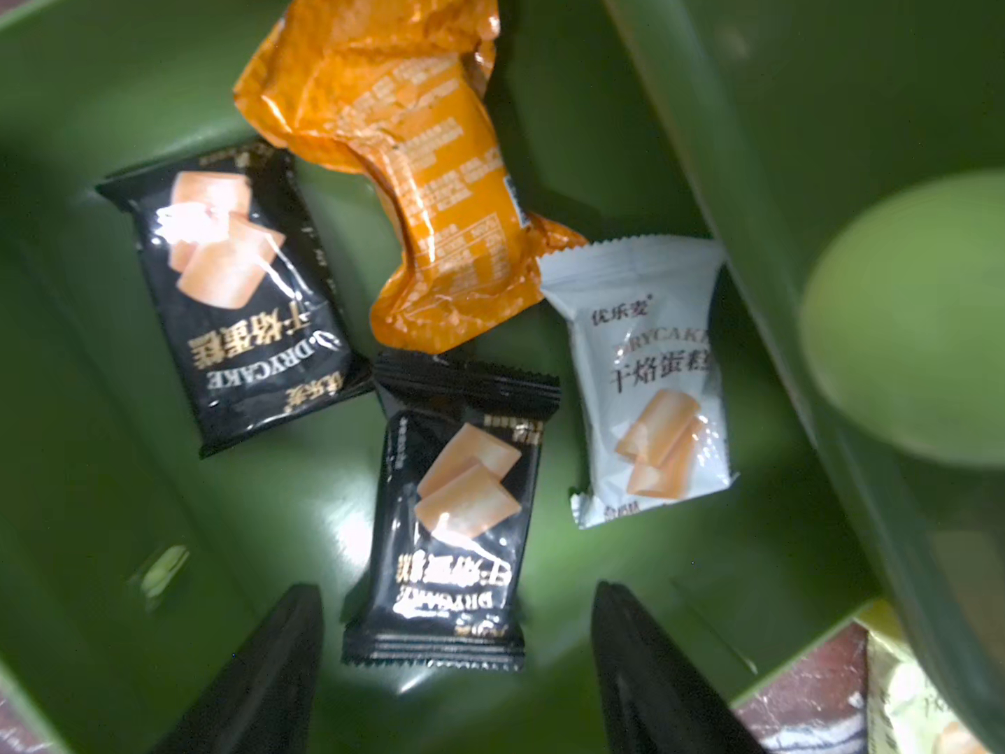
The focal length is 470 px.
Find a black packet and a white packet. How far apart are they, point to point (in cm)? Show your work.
Black packet: at (441, 612), depth ~ 13.6 cm
White packet: at (632, 288), depth ~ 12.5 cm
Difference in the image plane ~ 10.0 cm
Depth difference = 13.6 - 12.5 = 1.1 cm
Straight-line distance = sqrt(difference in the image plane**2 + depth difference**2) = sqrt(10.0**2 + 1.1**2) = 10.1 cm
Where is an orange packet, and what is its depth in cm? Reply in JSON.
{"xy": [362, 84], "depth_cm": 11.3}
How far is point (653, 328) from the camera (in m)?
0.13
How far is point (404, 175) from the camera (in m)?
0.12
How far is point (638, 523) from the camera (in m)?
0.15
